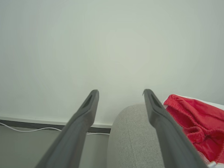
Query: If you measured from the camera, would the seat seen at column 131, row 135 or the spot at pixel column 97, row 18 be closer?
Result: The seat seen at column 131, row 135
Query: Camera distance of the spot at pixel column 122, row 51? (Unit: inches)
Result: 17.1 in
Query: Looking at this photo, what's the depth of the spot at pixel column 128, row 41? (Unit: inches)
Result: 16.3 in
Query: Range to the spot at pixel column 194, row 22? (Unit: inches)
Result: 13.8 in
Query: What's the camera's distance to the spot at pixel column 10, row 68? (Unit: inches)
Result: 20.1 in
